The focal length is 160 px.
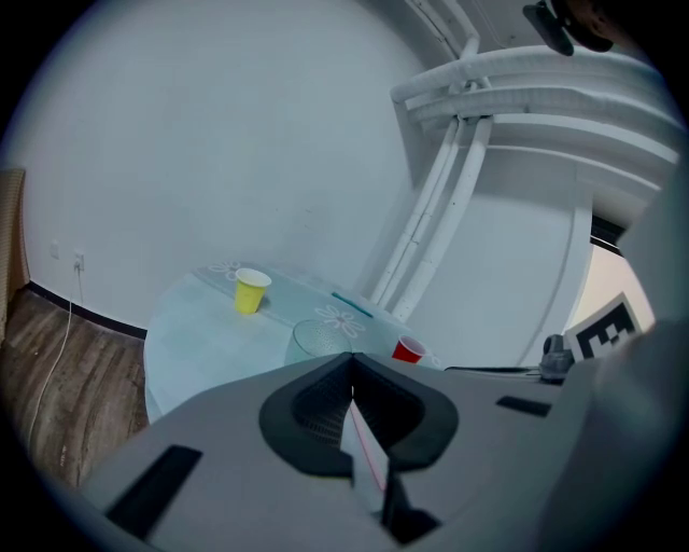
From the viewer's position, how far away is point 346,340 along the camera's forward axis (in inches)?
8.21

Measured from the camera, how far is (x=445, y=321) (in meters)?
0.72

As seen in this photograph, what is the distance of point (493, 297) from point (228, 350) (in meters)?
0.92

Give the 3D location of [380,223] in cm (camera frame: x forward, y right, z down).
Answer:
(106.3, 22.7, -35.2)

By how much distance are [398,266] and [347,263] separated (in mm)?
360

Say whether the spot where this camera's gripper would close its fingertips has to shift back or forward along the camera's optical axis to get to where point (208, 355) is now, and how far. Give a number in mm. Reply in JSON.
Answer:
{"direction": "forward", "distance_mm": 63}

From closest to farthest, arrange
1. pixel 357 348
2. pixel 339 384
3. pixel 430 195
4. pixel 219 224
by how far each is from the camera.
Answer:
1. pixel 339 384
2. pixel 357 348
3. pixel 219 224
4. pixel 430 195

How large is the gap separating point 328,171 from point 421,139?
83.1 centimetres

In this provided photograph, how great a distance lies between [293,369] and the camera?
0.08m

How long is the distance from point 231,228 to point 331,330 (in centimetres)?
73.4

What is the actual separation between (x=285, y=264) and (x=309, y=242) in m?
0.18

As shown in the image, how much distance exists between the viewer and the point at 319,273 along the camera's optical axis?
3.195 ft

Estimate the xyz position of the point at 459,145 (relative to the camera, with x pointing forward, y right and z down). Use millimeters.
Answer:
(648, 622, -724)

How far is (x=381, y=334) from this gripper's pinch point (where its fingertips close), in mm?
425

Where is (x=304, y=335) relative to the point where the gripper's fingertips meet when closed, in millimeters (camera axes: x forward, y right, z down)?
(83, -62, 22)

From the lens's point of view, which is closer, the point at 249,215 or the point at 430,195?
the point at 249,215

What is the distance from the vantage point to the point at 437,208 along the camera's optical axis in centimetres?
73.0

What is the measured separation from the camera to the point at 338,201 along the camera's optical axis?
865mm

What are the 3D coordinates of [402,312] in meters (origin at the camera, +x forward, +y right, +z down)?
(0.727, 0.257, 0.171)

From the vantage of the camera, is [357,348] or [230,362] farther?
[357,348]

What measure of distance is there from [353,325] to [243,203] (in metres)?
0.71

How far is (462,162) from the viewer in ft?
2.14

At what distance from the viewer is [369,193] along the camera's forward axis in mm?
938

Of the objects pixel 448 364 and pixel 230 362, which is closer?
pixel 230 362

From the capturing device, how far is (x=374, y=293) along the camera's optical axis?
88.5 cm

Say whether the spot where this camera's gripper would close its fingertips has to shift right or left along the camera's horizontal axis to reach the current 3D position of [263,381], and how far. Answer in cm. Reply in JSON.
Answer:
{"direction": "left", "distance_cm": 4.9}

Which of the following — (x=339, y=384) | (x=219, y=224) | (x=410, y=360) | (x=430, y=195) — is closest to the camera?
(x=339, y=384)
